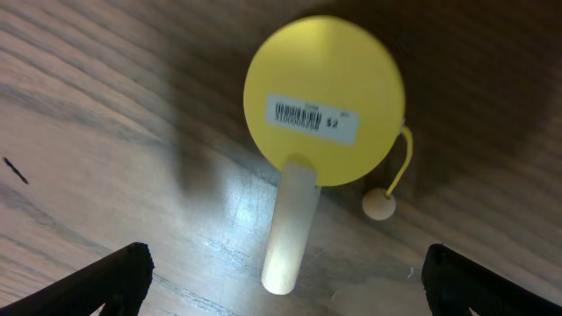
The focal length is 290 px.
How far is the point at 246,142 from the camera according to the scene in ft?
0.360

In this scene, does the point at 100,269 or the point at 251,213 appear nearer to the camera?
the point at 100,269

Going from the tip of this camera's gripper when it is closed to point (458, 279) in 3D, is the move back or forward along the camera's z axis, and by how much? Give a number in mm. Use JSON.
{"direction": "back", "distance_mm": 20}

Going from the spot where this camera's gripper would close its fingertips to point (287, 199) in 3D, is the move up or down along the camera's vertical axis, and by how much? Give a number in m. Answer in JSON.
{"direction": "up", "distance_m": 0.020}

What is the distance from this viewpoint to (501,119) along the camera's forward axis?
0.329ft

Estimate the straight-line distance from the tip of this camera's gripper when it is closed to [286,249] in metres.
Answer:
0.012

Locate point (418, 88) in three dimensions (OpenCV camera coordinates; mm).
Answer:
(47, -24, 99)

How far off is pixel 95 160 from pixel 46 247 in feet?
0.188

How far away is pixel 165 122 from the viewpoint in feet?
0.358

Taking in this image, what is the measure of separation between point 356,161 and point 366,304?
83 millimetres

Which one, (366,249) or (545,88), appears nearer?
(545,88)

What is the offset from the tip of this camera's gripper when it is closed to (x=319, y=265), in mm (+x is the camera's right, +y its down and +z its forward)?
(17, 14, 32)

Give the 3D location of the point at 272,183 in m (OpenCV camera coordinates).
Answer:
(-0.004, 0.010, 0.115)

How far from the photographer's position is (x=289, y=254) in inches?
4.27

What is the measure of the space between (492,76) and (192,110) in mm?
106

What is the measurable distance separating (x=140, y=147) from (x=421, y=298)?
0.139 m

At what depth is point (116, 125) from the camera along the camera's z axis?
11.1 cm

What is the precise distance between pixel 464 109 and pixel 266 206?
3.25 inches

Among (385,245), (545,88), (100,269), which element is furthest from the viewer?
(385,245)

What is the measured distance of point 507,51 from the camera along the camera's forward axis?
0.093 m

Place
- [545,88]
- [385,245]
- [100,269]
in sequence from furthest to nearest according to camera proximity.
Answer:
[385,245] > [545,88] > [100,269]

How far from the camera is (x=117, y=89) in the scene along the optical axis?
0.348ft

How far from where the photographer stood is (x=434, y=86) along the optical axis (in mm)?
98

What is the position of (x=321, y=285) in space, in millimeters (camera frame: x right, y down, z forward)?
(18, 58, 131)

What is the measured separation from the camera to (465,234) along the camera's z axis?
117 mm

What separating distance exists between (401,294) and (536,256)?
0.057 m

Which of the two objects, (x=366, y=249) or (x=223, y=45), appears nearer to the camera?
(x=223, y=45)
